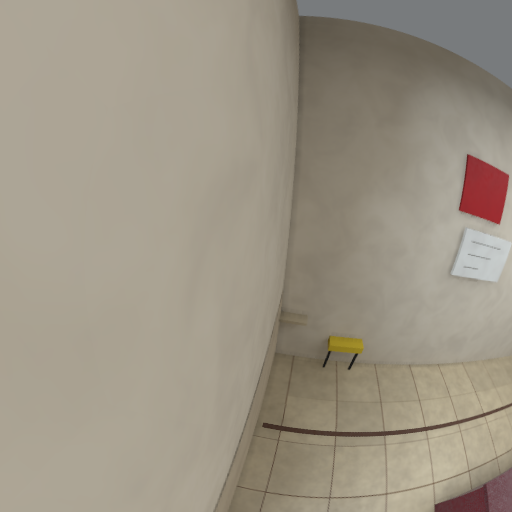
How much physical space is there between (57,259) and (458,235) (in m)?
2.74

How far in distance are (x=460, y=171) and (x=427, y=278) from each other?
1.21 meters

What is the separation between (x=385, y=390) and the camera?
6.869 ft

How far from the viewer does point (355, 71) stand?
4.284 ft

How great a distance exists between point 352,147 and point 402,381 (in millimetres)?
2952

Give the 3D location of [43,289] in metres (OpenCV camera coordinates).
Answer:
(-0.125, 0.020, 0.084)

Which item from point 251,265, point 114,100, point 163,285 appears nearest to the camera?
point 114,100

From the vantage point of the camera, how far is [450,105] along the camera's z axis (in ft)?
3.71

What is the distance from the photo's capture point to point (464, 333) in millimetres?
1986

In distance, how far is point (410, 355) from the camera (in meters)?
2.34

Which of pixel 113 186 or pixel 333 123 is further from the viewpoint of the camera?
pixel 333 123

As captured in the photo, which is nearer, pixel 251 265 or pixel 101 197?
pixel 101 197

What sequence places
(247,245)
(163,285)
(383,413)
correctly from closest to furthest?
(163,285) < (247,245) < (383,413)

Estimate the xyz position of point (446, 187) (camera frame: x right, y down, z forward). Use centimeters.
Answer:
(185.8, -66.8, 148.5)

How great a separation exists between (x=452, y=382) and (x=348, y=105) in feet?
12.61

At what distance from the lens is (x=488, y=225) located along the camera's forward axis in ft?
4.70

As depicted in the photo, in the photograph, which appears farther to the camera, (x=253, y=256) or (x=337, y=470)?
(x=337, y=470)

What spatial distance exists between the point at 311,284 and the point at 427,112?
7.071 ft

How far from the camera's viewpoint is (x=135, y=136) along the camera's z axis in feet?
0.46

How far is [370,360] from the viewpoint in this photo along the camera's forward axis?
8.256 feet

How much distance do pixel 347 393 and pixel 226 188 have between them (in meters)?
2.79

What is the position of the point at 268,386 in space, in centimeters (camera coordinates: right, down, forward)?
(15.0, 156.8, 230.4)

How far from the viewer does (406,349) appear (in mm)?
2313
